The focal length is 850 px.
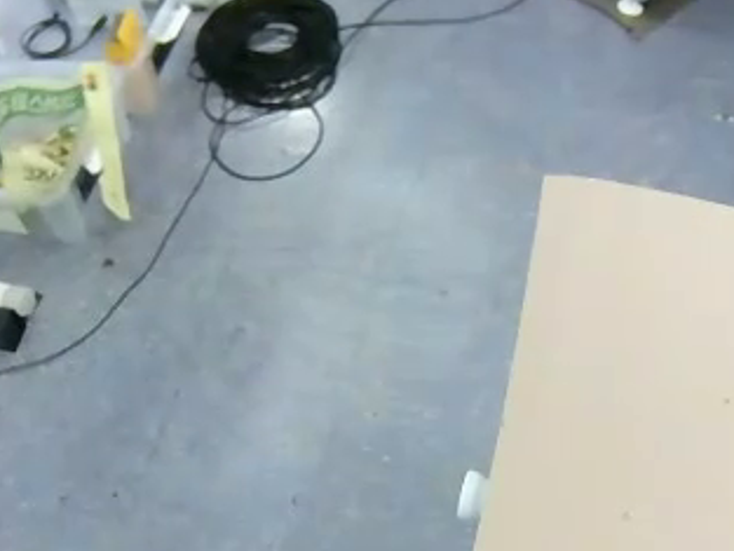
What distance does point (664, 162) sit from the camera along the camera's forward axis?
1751 millimetres

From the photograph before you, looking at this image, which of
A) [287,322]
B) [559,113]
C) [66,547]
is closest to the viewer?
[66,547]

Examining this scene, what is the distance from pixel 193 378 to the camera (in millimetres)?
1565

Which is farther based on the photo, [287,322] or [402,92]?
[402,92]

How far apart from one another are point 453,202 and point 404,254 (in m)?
0.161

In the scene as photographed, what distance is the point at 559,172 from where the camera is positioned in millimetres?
1753

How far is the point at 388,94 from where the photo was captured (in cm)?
192.0

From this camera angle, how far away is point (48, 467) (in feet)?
4.883

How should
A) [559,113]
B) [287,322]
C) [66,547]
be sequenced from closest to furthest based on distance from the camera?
[66,547]
[287,322]
[559,113]

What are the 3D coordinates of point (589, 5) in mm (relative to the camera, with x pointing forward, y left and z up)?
(2054, -573, 687)

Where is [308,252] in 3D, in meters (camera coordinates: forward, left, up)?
(1.700, 0.115, 0.048)

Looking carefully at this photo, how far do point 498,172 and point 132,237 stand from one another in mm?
783

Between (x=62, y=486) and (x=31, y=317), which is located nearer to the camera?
(x=62, y=486)

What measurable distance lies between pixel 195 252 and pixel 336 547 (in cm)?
68.9

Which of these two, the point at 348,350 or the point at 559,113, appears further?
the point at 559,113

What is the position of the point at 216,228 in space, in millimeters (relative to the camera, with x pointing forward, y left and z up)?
(1754, 309, 100)

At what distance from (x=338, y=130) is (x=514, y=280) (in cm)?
53.2

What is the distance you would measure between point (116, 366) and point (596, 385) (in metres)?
1.281

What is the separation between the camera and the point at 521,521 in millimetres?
436

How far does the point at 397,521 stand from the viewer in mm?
1386

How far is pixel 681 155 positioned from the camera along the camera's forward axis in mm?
1758

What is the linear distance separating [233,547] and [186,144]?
94.3 cm

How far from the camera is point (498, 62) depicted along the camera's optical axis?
1953mm
